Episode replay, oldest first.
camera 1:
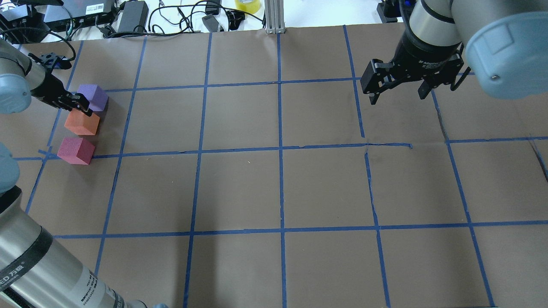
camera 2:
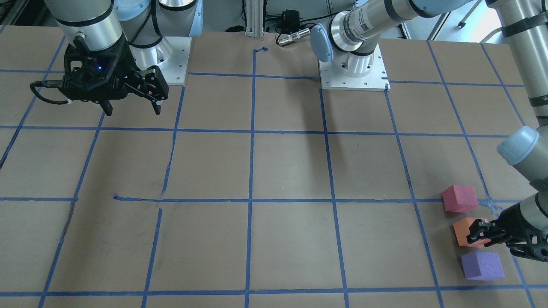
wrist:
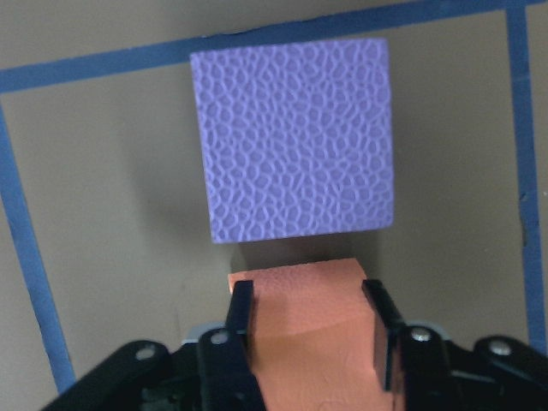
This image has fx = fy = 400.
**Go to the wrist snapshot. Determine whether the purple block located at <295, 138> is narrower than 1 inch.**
nope

